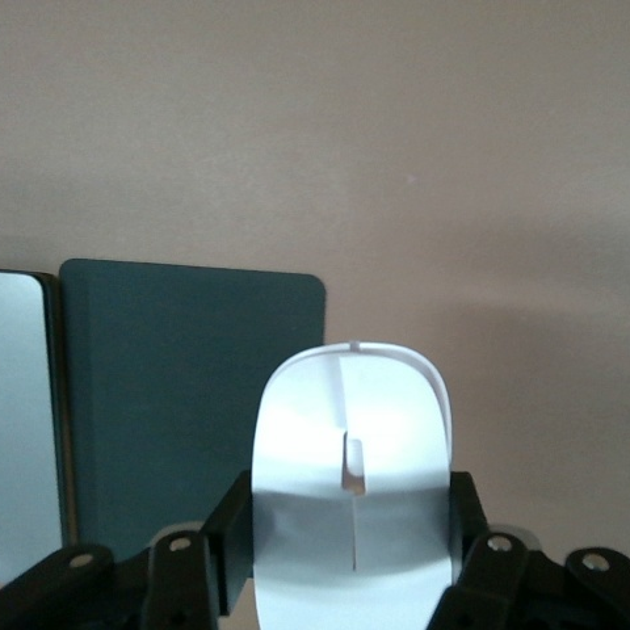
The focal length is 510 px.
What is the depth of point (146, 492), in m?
0.331
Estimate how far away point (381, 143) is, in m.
0.283
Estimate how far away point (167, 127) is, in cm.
28.6
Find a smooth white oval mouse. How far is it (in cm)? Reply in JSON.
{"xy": [353, 423], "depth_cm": 14.3}
